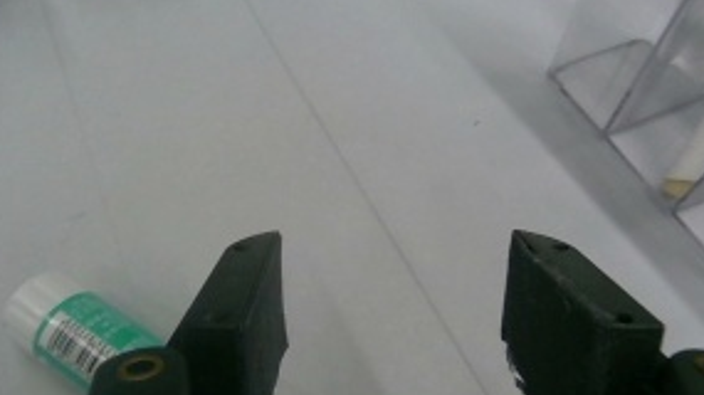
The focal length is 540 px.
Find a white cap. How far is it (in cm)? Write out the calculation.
Location: (53, 287)
Opposite edges: (10, 334), (63, 276)
Span in the image = √((63 − 10)² + (334 − 276)²) = 79 px
Physical span ≈ 2.2 cm
Distance = focal length × physical span / span in the image = 540 × 2.2 / 79 = 15.0 cm
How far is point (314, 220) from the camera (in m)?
0.202
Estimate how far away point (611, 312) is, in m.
0.072
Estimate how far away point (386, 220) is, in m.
0.202
